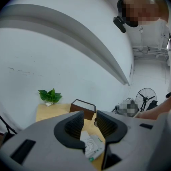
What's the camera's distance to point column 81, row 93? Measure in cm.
approximately 64.3 centimeters
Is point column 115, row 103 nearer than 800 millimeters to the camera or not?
no
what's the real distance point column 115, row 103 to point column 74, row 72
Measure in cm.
approximately 177.3 centimeters
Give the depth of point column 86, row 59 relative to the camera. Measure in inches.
approximately 22.6 inches
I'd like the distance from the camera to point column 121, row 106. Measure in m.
approximately 0.172 meters
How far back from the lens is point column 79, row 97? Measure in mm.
approximately 640 millimeters
